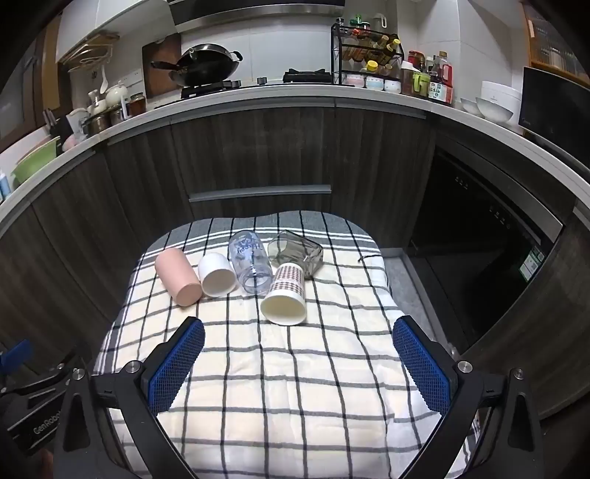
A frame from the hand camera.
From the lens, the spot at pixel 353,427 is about 23 centimetres away.
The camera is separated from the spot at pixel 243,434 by 22 centimetres.
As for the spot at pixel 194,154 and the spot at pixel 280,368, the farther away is the spot at pixel 194,154.
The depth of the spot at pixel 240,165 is 78 centimetres.
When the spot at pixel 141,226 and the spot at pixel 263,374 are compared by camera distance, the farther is the spot at pixel 141,226.
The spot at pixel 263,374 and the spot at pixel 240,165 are 71 centimetres apart.
